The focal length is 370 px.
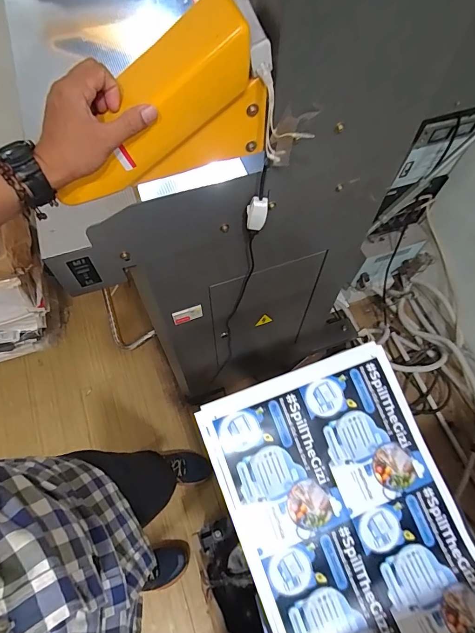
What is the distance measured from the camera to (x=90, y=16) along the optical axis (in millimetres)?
963

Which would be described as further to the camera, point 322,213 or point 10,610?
point 322,213

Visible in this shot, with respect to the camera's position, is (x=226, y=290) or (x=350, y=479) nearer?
(x=350, y=479)

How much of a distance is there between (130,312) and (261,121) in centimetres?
114.4

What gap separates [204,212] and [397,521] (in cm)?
55.8

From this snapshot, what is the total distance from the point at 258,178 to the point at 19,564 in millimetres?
490

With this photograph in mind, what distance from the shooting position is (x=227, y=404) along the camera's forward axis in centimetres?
59.5

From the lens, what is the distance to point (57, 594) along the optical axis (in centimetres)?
24.2

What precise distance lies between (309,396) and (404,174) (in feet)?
2.805

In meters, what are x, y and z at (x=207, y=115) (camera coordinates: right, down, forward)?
(-0.035, -0.231, 0.428)

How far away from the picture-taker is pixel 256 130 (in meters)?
0.472

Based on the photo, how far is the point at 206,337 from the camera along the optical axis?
91.4 centimetres

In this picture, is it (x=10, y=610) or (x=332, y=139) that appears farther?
(x=332, y=139)

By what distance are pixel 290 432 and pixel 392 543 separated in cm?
22.3

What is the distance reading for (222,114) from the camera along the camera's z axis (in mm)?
434

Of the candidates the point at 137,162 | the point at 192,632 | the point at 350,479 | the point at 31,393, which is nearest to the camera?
the point at 137,162

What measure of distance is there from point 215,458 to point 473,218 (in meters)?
1.248

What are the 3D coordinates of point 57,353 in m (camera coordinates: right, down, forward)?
(-0.716, 0.149, 1.466)

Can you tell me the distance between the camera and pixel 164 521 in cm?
120.0

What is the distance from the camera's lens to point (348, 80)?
0.450 meters

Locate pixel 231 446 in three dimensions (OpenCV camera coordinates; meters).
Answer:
(-0.010, 0.204, 0.581)

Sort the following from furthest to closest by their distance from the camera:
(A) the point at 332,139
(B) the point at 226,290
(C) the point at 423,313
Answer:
(C) the point at 423,313 > (B) the point at 226,290 > (A) the point at 332,139

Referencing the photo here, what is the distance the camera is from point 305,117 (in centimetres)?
47.3
